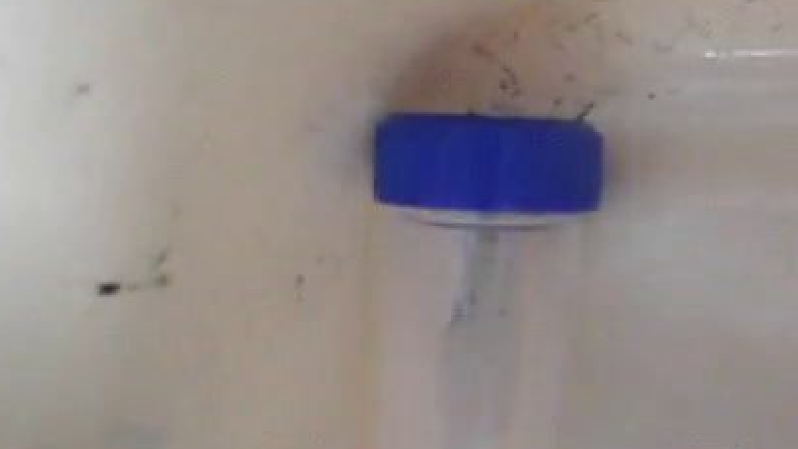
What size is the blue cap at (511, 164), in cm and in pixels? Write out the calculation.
Actual size ~ 3.3 cm
Opposite edges: (376, 158), (602, 169)
Size in pixels = sqrt((602 - 376)**2 + (169 - 158)**2) = 226 px
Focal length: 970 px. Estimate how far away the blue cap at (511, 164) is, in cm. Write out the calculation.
Distance from the camera = focal length * actual size / size in pixels = 970 * 3.3 / 226 = 14.2 cm
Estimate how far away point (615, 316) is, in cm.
15.9
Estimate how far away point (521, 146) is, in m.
0.13
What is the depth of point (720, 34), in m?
0.15
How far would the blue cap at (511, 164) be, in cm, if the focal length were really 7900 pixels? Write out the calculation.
Distance from the camera = focal length * actual size / size in pixels = 7900 * 3.3 / 226 = 115.4 cm
